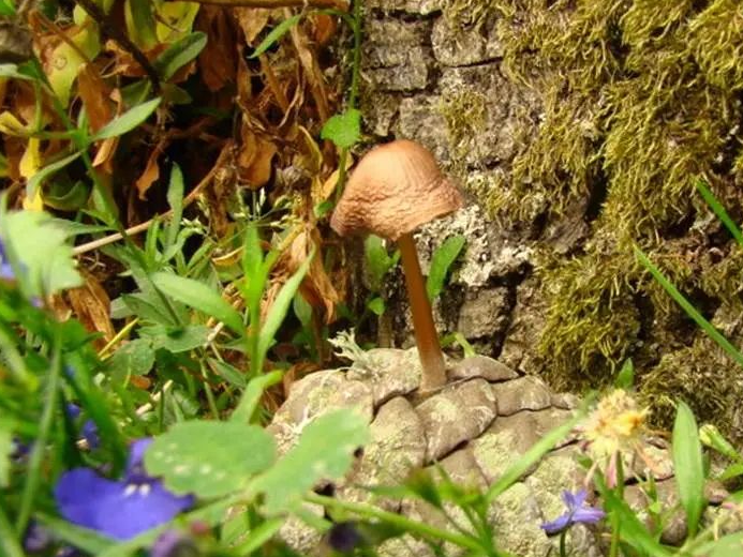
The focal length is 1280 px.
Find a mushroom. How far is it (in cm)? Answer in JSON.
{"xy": [395, 216], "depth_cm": 22.7}
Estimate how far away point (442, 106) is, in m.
0.270
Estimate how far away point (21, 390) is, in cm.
14.9
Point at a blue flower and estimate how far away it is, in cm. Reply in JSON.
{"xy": [118, 499], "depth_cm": 15.1}
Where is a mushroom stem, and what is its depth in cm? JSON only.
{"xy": [422, 319], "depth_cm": 23.9}
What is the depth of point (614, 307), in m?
0.251
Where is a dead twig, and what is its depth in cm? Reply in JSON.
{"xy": [159, 216], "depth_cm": 27.1}
